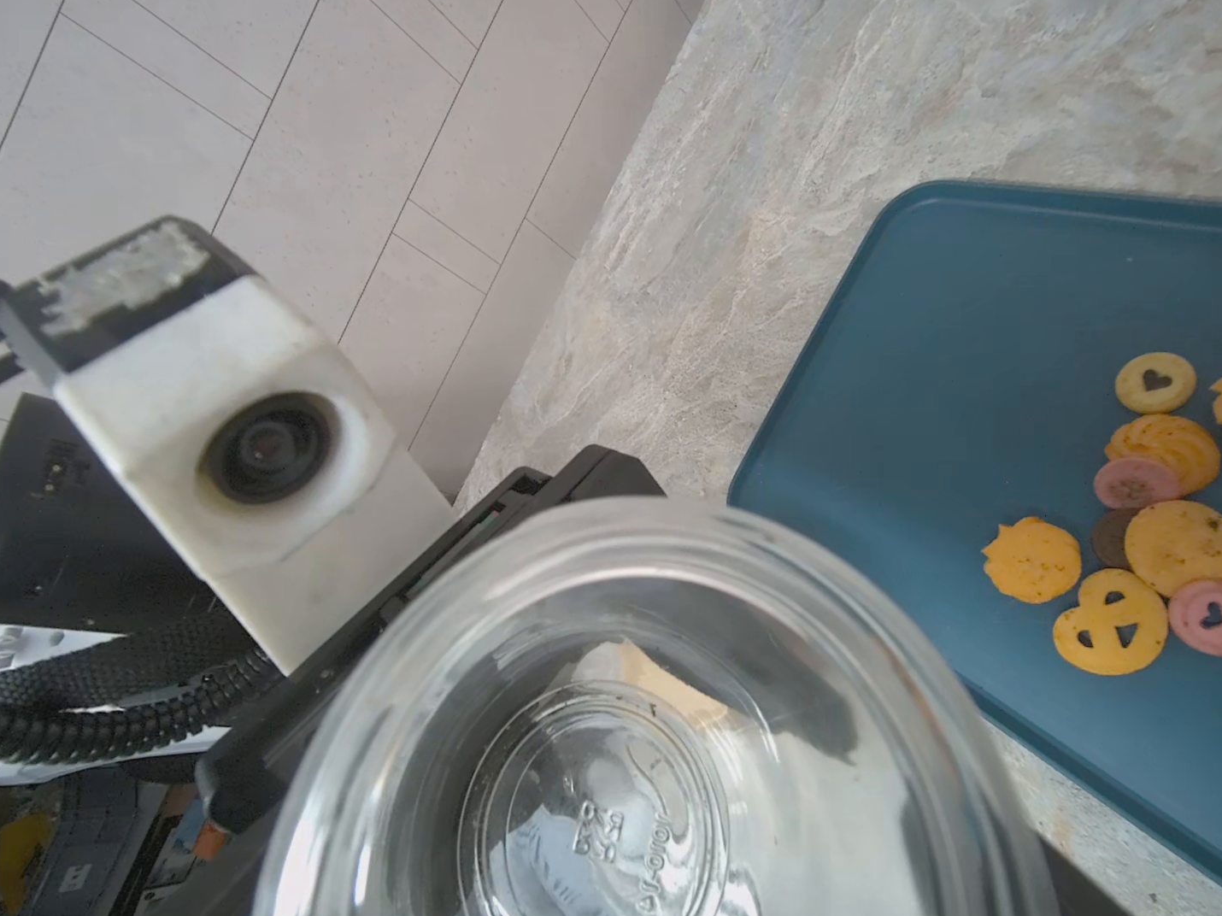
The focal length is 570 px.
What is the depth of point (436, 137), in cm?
60.1
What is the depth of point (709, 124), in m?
0.594
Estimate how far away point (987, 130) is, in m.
0.398
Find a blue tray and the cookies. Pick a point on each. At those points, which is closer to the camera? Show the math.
Blue tray: at (953, 314), depth ≈ 37.5 cm
Cookies: at (1189, 549), depth ≈ 26.6 cm
Comparison: 26.6 < 37.5
Closer to the camera: cookies
